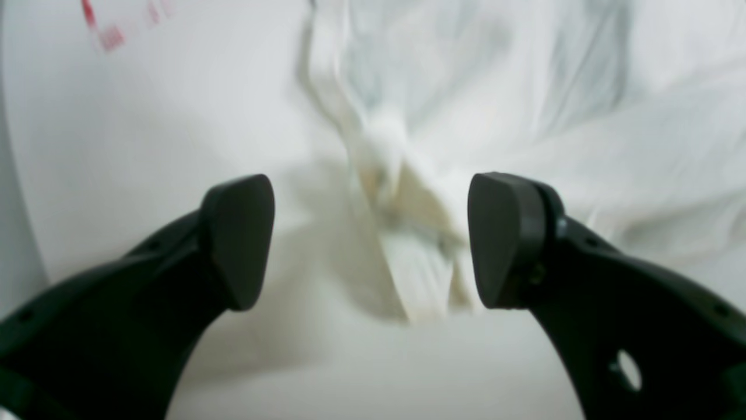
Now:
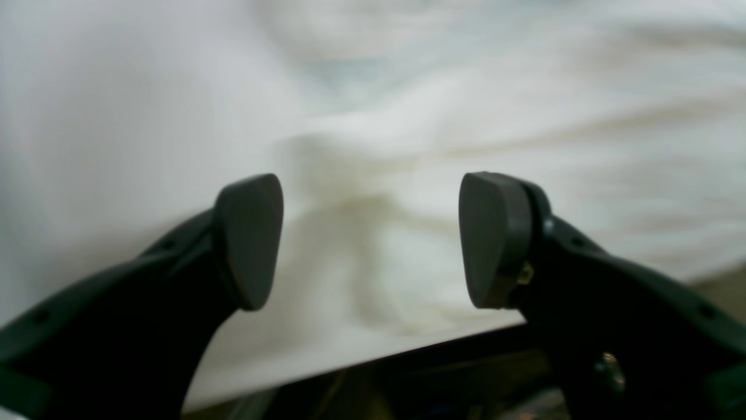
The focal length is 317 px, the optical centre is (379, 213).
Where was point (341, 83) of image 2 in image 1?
[339, 187]
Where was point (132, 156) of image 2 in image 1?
[134, 225]
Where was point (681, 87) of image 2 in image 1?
[634, 226]
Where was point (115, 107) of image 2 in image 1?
[128, 180]
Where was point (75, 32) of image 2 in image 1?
[106, 113]
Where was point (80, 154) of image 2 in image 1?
[84, 218]
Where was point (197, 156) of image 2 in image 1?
hidden
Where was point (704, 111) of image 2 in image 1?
[657, 248]
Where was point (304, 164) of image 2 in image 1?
[297, 253]
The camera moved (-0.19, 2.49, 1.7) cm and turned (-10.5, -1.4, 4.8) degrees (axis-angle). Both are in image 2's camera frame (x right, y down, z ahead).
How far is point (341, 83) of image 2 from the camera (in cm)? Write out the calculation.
In image 1: (339, 187)
Lens distortion: small
With the camera's turn undone = (339, 187) rotated by (10.5, 1.4, -4.8) degrees = (341, 130)
Parallax in y = 130 - 83 = 47 px
Pixels from centre = 130 - 213 = -83 px
Depth = (focal length * move down - pixels from centre * move ahead) / parallax = (317 * 2.49 - (-83) * 1.7) / 47 = (789.33 - (-141.1)) / 47 = 930.43 / 47 = 19.8 cm
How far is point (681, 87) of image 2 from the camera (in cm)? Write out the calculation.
In image 1: (634, 226)
Lens distortion: small
With the camera's turn undone = (634, 226) rotated by (10.5, 1.4, -4.8) degrees = (649, 145)
Parallax in y = 145 - 87 = 58 px
Pixels from centre = 145 - 213 = -68 px
Depth = (focal length * move down - pixels from centre * move ahead) / parallax = (317 * 2.49 - (-68) * 1.7) / 58 = (789.33 - (-115.6)) / 58 = 904.93 / 58 = 15.6 cm
